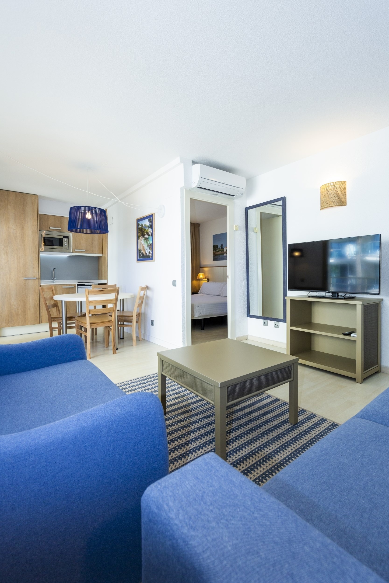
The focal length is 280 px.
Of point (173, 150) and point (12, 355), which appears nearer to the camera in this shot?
point (12, 355)

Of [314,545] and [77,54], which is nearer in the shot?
[314,545]

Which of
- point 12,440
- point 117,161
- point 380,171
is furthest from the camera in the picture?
point 117,161

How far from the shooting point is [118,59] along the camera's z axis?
1.95 metres

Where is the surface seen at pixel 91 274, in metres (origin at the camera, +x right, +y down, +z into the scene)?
(-2.32, -0.39, 6.36)

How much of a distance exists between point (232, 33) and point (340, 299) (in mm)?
2396

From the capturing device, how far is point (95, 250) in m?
6.09

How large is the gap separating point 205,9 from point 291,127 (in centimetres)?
155

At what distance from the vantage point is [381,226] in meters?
2.92

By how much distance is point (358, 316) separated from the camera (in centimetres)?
270

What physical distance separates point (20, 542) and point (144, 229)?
4.21 m

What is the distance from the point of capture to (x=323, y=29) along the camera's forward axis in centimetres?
174

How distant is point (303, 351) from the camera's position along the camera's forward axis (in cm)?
349

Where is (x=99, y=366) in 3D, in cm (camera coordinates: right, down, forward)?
(-108, 85, 321)

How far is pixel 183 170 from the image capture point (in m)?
3.60

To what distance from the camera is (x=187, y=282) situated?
3799 millimetres

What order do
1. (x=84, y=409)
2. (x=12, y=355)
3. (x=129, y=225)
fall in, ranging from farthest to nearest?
(x=129, y=225) → (x=12, y=355) → (x=84, y=409)

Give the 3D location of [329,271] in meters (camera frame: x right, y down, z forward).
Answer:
(1.49, -0.22, 3.12)

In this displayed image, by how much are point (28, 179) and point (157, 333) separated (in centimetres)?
304

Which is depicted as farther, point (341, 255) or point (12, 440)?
point (341, 255)

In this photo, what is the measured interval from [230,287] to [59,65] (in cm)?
315

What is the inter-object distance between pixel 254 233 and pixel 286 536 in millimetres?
4219

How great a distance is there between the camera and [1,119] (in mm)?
2680
